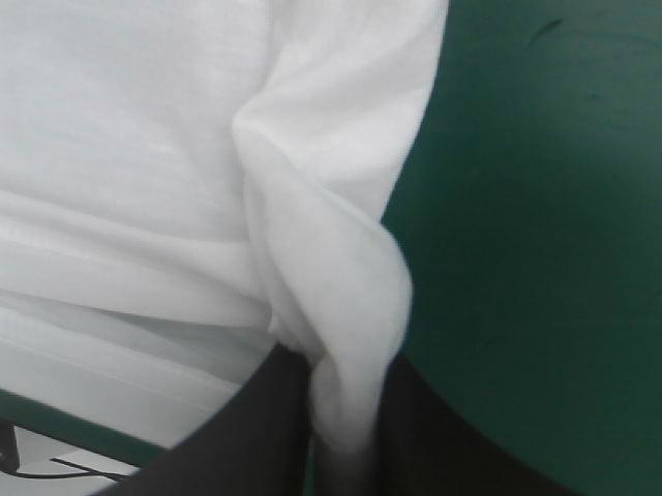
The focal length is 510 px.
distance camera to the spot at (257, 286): 4.6 inches.
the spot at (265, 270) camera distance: 4.3 inches.
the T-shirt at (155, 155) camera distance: 4.6 inches.
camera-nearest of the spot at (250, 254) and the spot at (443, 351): The spot at (250, 254).
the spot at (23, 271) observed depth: 5.0 inches.
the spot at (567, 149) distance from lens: 4.2 inches.
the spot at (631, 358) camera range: 5.0 inches.
